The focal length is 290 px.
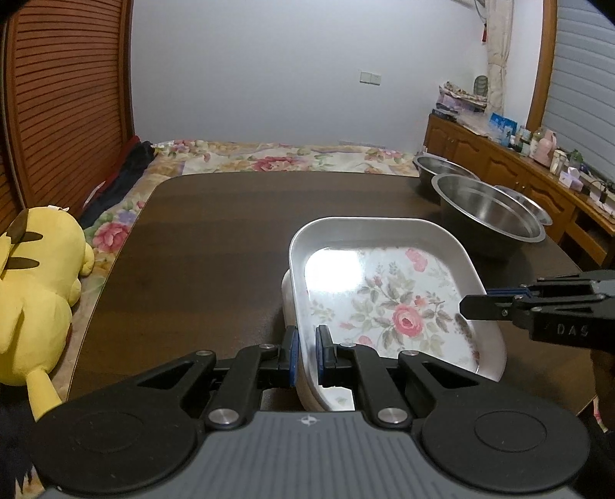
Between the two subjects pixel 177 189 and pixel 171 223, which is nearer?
pixel 171 223

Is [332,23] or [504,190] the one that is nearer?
[504,190]

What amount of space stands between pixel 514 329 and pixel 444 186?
21.9 cm

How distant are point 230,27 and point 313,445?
7.262 ft

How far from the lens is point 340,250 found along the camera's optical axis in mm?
225

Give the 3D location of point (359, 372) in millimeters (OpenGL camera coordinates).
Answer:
(15, -32, -83)

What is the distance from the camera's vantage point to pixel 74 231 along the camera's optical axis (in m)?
0.456

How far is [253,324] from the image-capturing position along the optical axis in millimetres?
212

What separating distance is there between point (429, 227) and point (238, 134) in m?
2.060

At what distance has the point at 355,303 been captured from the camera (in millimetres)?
198

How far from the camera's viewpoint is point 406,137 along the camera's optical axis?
2141 mm

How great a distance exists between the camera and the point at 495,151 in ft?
4.558

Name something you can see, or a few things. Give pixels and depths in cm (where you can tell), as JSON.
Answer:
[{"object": "dark table", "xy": [215, 238], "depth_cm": 29.2}, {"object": "yellow plush toy", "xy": [35, 292]}, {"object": "wooden sideboard", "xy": [511, 169], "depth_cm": 128.5}]

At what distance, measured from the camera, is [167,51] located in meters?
1.390

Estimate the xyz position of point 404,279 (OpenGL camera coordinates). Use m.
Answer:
(0.073, -0.009, -0.216)

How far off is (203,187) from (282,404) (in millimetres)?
328

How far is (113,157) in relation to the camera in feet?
2.983

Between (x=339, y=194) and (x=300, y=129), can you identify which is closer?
(x=339, y=194)
